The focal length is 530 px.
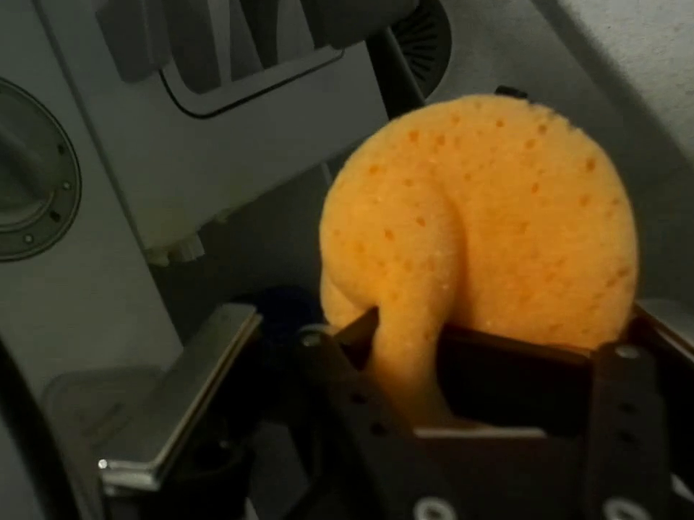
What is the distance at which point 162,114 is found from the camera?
21.8cm

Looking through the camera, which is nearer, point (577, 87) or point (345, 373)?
point (345, 373)

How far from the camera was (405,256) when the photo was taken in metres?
0.127

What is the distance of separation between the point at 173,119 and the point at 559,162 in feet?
0.532

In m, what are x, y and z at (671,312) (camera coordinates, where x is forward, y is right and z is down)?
(0.132, 0.077, 0.013)

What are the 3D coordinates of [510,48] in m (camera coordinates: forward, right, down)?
(0.878, 0.263, -0.342)

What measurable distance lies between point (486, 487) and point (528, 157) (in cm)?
7.5

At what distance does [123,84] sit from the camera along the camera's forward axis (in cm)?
20.1

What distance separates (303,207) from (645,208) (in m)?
0.722

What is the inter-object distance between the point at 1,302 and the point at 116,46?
0.106 m

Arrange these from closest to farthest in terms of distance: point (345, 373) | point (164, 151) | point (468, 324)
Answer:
1. point (345, 373)
2. point (468, 324)
3. point (164, 151)

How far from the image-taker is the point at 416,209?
0.128 metres

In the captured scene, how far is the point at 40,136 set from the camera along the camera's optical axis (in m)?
0.162

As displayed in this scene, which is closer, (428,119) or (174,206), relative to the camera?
(428,119)

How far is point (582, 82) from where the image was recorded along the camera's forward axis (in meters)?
0.856

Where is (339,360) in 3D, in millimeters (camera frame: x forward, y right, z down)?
(114, -2, 21)

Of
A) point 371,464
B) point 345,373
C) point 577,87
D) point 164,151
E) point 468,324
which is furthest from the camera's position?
point 577,87

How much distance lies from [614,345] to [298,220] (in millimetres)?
275

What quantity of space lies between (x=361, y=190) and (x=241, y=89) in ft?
0.538

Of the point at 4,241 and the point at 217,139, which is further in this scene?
the point at 217,139

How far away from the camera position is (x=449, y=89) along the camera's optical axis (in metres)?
0.936

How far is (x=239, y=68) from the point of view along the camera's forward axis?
0.923ft

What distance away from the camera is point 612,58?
829 millimetres
